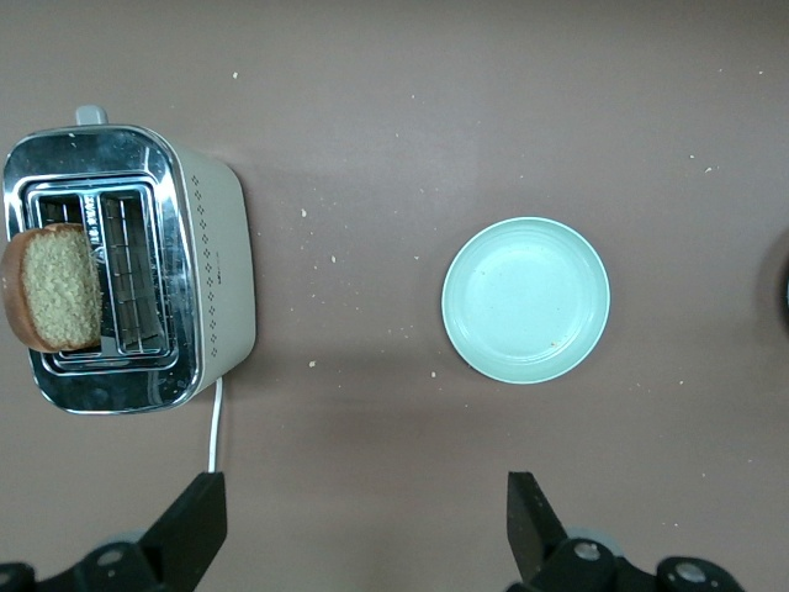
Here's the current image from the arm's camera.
Query: sideways + vertical offset from gripper axis to the blue plate @ (x=527, y=292)
Result: right by 16.4 cm; up by 3.6 cm
Query: how much sideways and how much vertical for the gripper to target the toaster @ (x=157, y=206)
Result: left by 19.0 cm; up by 12.0 cm
Query: would 10 cm of forward travel leave the gripper short of the slice @ (x=51, y=276)
Result: yes
Query: 30 cm forward along the gripper axis — would that still leave it short of the toaster @ (x=157, y=206)?
Result: no
Query: Relative to the hand, does the slice @ (x=51, y=276) fall on the left or right?
Result: left
